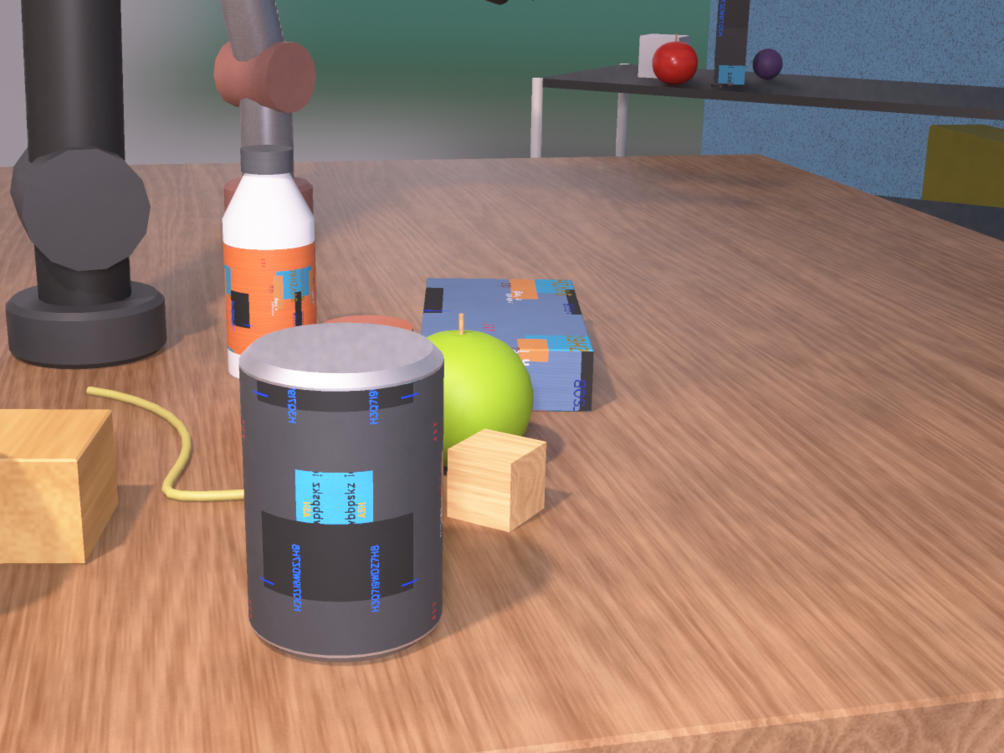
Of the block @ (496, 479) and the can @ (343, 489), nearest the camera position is the can.
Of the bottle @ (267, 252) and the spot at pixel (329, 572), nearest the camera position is the spot at pixel (329, 572).
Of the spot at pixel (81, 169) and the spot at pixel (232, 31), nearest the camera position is the spot at pixel (81, 169).
